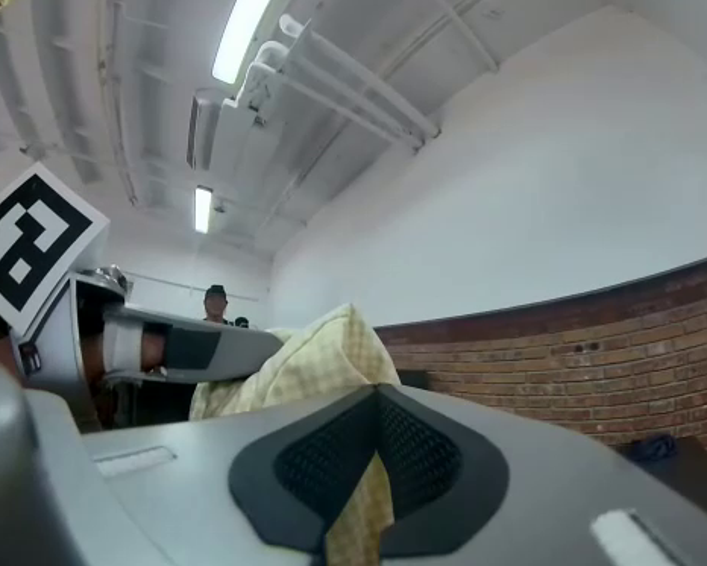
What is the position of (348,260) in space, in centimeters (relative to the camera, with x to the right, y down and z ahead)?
(-5.4, -22.3, 224.1)

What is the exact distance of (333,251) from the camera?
2.55 metres

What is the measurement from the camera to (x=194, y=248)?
12.678 feet

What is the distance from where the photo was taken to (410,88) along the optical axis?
1.43 meters

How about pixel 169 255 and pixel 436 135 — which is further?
pixel 169 255

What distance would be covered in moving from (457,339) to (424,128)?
1530 millimetres

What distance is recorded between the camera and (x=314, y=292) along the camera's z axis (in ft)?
8.95

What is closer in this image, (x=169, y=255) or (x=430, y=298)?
(x=430, y=298)

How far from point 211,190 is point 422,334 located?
277.6 centimetres

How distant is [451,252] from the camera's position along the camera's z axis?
1.27 m

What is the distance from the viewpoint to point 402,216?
1.69 meters

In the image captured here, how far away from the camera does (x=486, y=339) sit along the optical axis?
1110mm

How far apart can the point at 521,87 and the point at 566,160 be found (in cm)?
68.5

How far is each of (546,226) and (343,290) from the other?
173.0 cm

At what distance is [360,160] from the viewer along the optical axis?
223.0 cm

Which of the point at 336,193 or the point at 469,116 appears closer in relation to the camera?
the point at 469,116

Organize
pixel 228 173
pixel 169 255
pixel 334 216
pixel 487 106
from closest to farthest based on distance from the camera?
pixel 487 106
pixel 228 173
pixel 334 216
pixel 169 255

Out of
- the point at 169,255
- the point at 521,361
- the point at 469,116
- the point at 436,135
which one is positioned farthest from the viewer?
the point at 169,255

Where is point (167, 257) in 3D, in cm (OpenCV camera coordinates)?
(-335.7, -43.0, 357.9)

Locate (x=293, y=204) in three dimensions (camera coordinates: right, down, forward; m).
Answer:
(-0.843, -1.084, 3.054)

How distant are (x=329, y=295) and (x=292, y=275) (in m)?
1.38

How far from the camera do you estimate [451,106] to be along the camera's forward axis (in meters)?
1.42

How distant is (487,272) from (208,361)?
1.22m
